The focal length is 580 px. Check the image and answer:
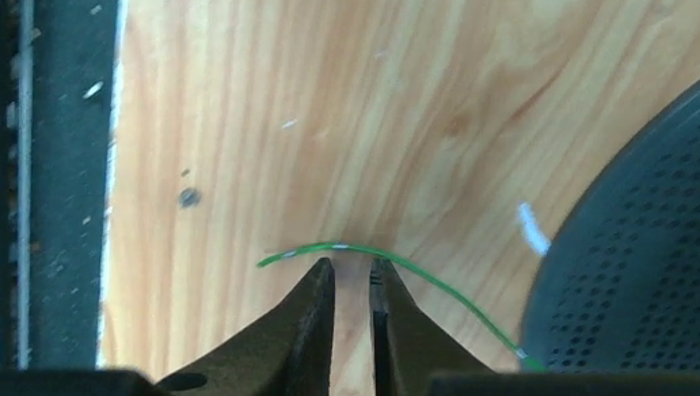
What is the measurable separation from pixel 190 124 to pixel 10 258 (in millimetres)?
68

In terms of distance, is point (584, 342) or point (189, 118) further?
point (584, 342)

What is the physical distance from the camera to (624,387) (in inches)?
1.30

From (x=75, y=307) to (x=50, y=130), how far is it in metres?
0.056

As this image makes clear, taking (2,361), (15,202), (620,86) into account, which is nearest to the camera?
(620,86)

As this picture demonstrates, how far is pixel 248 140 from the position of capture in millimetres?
133

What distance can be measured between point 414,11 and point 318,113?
3.0 centimetres

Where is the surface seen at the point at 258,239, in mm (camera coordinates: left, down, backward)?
(23, 10, -148)

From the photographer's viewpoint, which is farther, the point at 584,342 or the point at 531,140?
the point at 584,342

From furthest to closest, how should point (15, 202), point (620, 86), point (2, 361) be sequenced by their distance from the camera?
point (2, 361)
point (15, 202)
point (620, 86)

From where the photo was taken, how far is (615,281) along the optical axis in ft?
0.501

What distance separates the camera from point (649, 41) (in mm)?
121

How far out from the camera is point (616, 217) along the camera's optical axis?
14.1 cm

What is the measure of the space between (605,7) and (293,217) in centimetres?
8.4

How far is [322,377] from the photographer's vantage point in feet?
0.363

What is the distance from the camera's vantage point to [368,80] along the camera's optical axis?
12.6cm

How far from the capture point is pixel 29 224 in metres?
0.154

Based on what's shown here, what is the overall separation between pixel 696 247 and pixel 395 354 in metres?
0.103

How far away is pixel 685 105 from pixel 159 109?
11.7 centimetres

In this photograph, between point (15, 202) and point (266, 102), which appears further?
point (15, 202)

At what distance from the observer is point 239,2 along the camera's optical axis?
11.7 cm

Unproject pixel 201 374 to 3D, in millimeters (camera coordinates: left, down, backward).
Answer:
(20, 23, -78)

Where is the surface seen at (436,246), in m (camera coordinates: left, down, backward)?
(-0.022, 0.012, -0.149)
